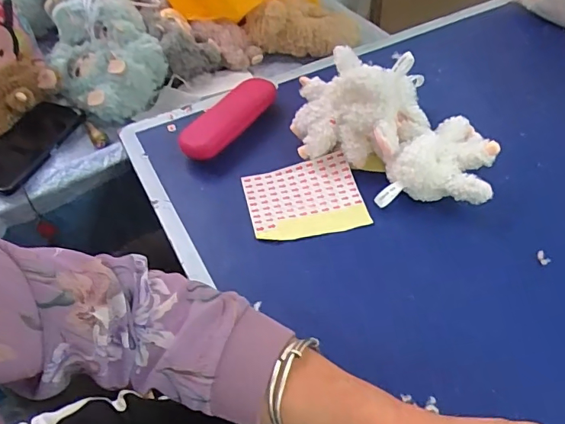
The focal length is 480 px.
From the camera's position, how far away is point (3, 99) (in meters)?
0.599

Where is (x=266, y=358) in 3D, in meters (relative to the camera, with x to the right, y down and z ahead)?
(-0.011, 0.104, 0.336)

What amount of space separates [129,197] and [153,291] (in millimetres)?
305

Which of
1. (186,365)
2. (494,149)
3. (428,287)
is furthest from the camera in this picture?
(494,149)

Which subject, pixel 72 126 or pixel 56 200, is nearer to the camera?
pixel 56 200

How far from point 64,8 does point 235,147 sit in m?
0.357

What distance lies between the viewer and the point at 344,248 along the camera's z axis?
1.529ft

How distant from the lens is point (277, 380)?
1.096 ft

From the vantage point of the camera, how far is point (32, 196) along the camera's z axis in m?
0.557

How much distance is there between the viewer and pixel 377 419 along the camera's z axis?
30.2 centimetres

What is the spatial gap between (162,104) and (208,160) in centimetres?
16.2

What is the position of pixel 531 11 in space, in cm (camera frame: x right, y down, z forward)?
(38.0, -30.5, 72.6)

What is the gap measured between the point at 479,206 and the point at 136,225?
1.461 ft

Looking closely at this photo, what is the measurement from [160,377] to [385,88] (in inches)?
13.63

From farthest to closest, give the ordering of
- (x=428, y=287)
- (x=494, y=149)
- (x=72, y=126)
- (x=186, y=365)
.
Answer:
(x=72, y=126), (x=494, y=149), (x=428, y=287), (x=186, y=365)

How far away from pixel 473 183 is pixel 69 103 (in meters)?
0.524

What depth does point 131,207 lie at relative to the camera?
65.2 centimetres

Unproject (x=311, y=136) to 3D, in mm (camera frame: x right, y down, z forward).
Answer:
(32, -84, 525)

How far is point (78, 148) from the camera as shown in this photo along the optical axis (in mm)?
615

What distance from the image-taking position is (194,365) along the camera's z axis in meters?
0.336

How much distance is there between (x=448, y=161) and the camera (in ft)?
1.616

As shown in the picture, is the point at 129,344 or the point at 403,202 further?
the point at 403,202

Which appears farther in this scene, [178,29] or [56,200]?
[178,29]
